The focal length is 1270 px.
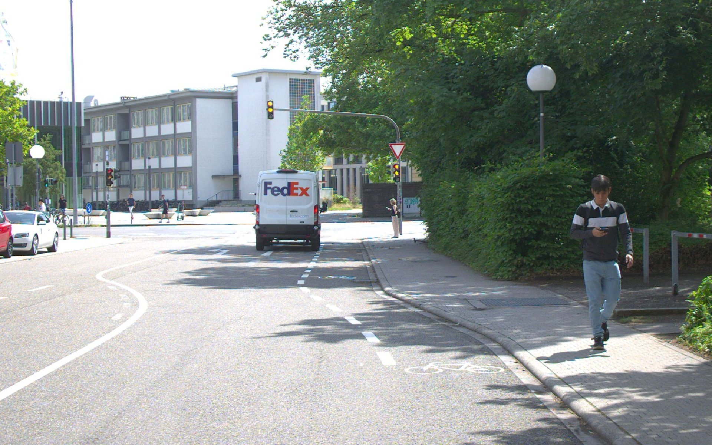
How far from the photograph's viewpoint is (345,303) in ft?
63.6

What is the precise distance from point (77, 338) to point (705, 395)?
7457mm

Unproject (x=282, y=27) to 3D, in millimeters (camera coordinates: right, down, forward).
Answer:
(-2504, -6656, 44750)

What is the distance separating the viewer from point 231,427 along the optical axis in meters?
8.62

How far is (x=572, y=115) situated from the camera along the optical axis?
3044cm

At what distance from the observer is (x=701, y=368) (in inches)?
434

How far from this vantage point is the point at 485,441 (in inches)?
322

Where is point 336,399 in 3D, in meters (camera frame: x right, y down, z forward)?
(-0.13, 1.39, 9.83)

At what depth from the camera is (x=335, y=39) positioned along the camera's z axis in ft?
155

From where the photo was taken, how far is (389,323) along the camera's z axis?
1615 centimetres

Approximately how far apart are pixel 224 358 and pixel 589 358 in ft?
11.5

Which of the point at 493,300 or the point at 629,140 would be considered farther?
the point at 629,140

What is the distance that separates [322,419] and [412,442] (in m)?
1.10

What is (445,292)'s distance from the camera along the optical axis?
20365 millimetres

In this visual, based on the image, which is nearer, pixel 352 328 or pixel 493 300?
pixel 352 328

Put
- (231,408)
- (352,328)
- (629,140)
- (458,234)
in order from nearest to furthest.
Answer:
(231,408)
(352,328)
(629,140)
(458,234)

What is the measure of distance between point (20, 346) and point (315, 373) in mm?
3796

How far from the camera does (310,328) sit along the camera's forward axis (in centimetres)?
1535

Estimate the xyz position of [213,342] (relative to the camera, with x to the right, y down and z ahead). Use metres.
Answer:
(-1.52, 1.34, 13.81)

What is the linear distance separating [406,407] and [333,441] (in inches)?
55.8

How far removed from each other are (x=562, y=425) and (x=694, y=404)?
1.10m

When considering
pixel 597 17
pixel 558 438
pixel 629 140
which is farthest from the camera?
pixel 629 140

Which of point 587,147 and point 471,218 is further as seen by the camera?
point 471,218
